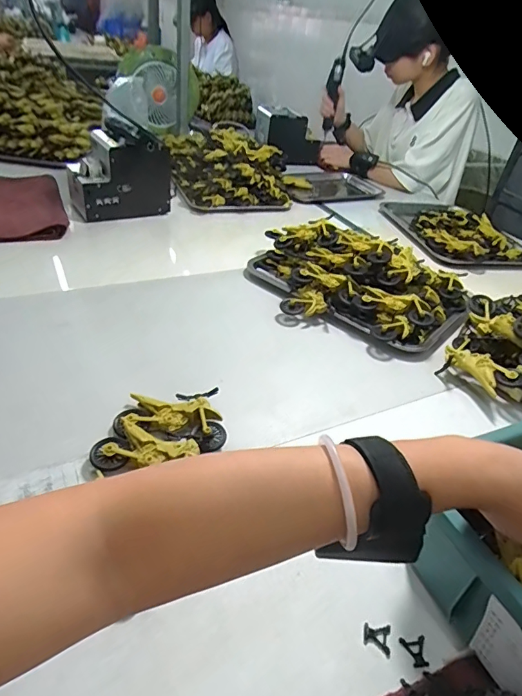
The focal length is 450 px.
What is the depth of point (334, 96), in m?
1.387
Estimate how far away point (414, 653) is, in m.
0.340
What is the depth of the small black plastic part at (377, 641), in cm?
34.7
